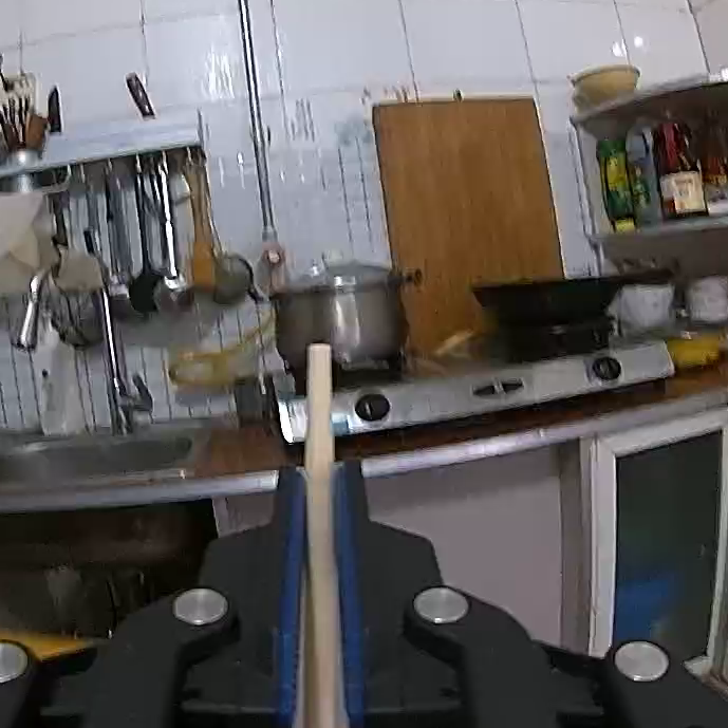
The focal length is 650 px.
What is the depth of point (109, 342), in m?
1.33
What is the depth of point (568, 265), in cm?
156.9
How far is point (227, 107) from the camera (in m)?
1.50
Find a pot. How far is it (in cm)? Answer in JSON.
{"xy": [344, 305], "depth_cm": 112.4}
